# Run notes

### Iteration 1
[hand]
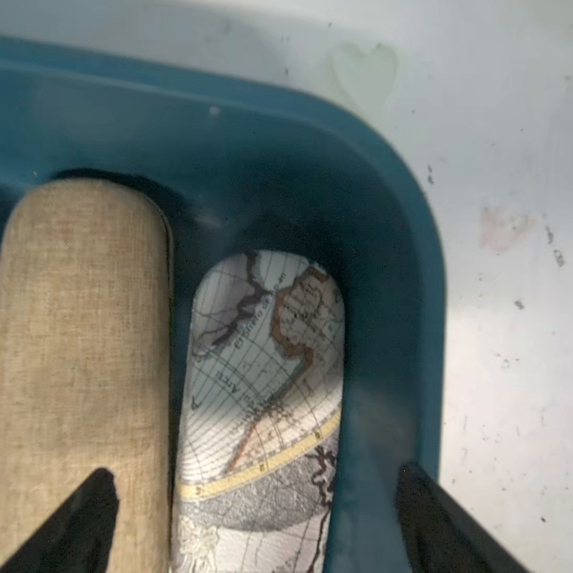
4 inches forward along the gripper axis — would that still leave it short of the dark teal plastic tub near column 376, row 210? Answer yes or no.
no

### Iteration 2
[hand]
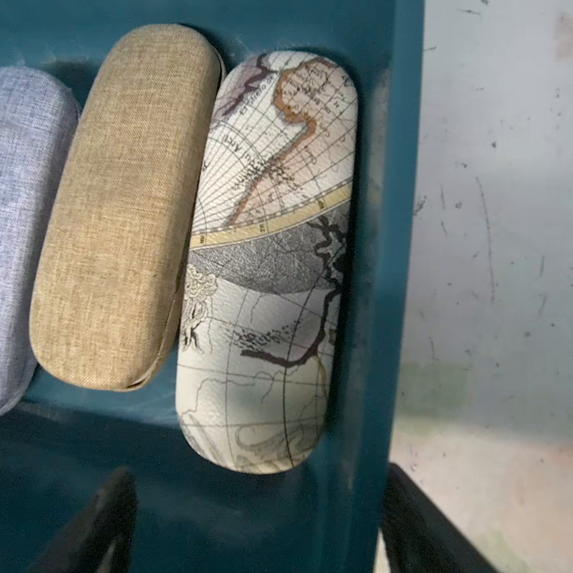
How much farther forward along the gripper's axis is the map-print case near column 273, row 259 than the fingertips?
around 2.3 inches
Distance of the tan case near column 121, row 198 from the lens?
around 5.7 inches
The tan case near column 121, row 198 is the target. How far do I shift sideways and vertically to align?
left by 2.0 inches, up by 2.0 inches

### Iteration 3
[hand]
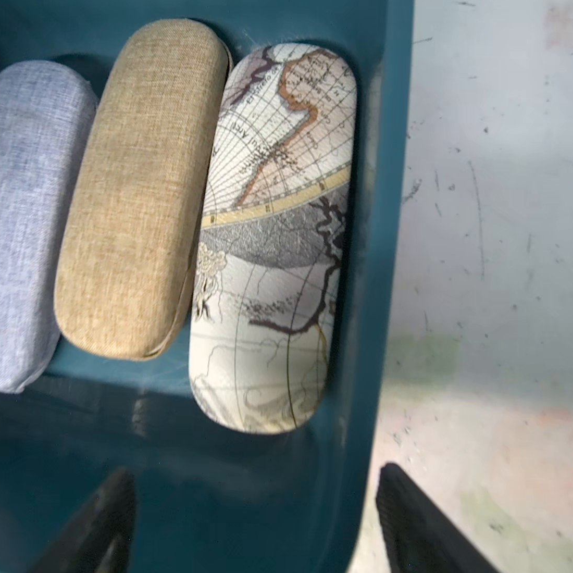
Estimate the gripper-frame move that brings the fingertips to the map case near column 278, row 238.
right by 0.5 inches, up by 1.4 inches, forward by 2.8 inches
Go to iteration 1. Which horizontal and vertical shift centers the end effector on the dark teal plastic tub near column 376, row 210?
right by 1.7 inches, up by 2.2 inches
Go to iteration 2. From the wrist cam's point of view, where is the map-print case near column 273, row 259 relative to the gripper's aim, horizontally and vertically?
right by 0.4 inches, up by 1.4 inches
